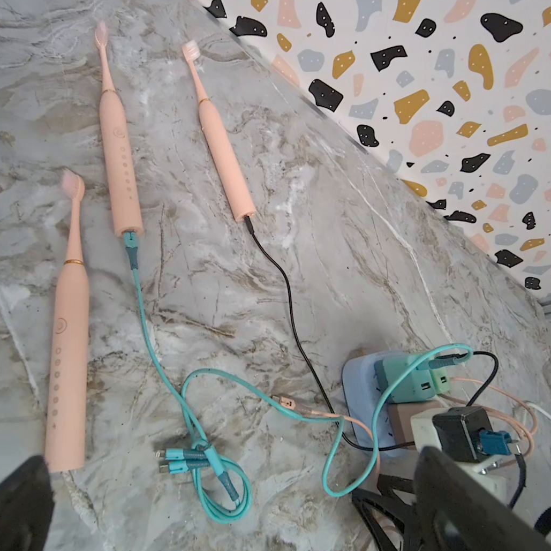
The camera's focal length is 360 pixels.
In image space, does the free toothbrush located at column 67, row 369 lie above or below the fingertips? Above.
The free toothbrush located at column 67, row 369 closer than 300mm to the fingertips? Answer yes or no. Yes.
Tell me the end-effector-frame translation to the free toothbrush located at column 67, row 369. 109mm left / 82mm down / 129mm forward.
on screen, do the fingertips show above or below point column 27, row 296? Below.
